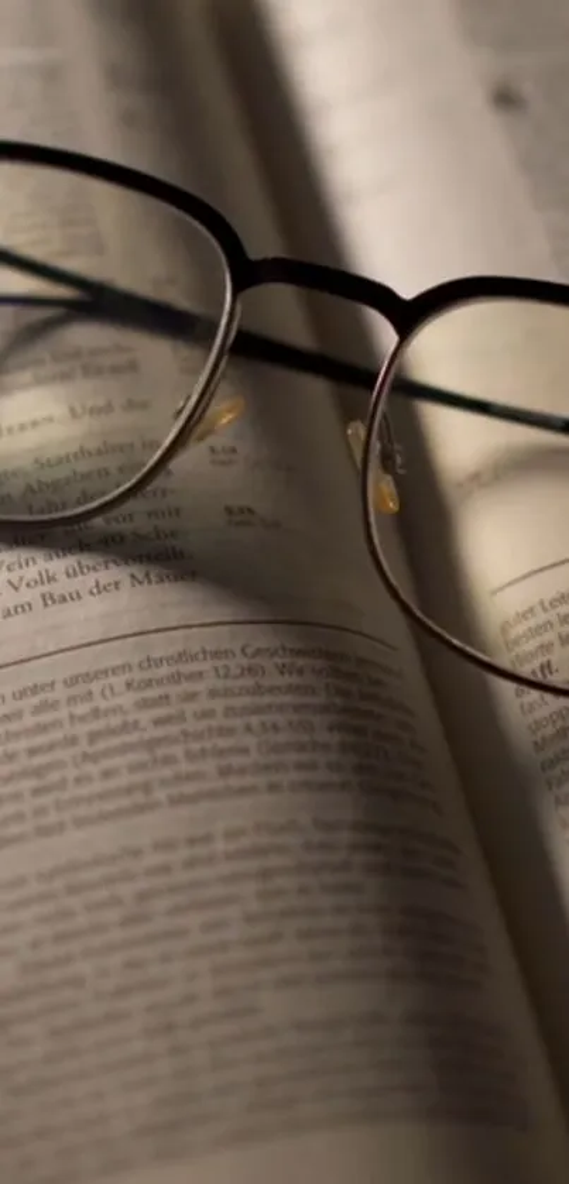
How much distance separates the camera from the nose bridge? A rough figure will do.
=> I'd say 11 in.
